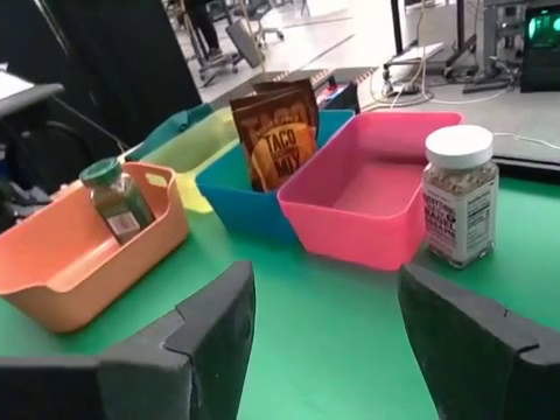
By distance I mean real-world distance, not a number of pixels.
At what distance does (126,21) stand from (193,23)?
9.199ft

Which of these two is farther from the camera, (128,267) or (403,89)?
(403,89)

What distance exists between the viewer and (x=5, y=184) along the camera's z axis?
0.538 meters

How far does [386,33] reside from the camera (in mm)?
4185

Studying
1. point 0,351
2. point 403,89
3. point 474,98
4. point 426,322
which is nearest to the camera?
point 426,322

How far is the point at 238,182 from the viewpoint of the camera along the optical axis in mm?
490

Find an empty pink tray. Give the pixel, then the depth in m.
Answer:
(365, 198), 0.425 m

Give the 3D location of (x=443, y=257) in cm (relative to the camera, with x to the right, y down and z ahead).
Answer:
(14.0, 4.0, 31.8)

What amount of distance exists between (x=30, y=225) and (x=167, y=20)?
1.936 metres

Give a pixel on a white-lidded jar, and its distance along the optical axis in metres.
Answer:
[461,194], 0.267 metres

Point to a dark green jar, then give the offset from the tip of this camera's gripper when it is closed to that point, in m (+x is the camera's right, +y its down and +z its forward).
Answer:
(117,198), offset (-0.193, -0.031, 0.317)

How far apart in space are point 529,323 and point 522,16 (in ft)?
9.793

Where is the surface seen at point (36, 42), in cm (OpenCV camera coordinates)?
(-118.0, -81.3, 188.8)

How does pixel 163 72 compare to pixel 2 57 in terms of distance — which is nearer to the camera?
pixel 2 57

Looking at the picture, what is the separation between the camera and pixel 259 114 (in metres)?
0.408

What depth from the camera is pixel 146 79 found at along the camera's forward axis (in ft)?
7.048

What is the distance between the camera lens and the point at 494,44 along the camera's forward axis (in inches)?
103.47

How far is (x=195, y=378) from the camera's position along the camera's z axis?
2.48 inches

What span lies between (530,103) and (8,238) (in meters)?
2.623

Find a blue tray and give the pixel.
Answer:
(229,189)

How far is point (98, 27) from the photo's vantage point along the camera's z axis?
1967 mm
